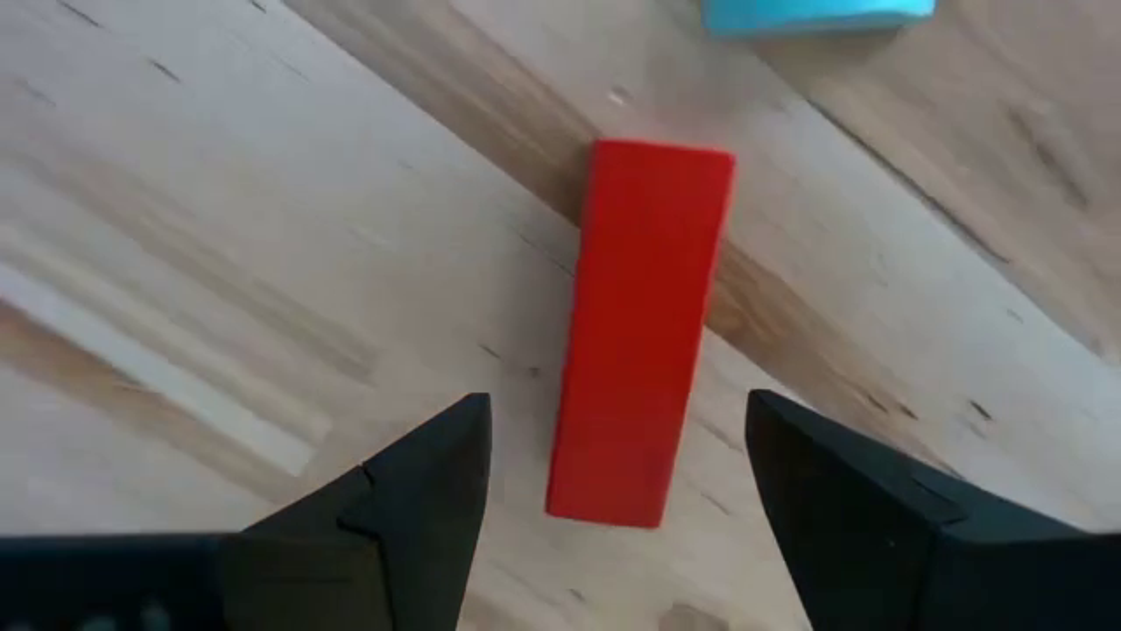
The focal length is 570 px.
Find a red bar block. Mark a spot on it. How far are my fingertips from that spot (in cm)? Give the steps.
Where the fingertips would meet: pixel (626, 414), depth ≈ 10.9 cm
Red bar block: pixel (640, 333), depth ≈ 10.5 cm
Forward = object depth - fingertip depth = 10.5 - 10.9 = -0.4 cm
Right of the fingertips ≈ 0.2 cm
Down from the fingertips ≈ -1.6 cm
Straight-line distance = sqrt(forward^2 + right^2 + down^2) = sqrt((-0.4)^2 + 0.2^2 + (-1.6)^2) = 1.7 cm
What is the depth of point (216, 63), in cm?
10.6
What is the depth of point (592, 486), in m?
0.12
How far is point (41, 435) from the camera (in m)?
0.13
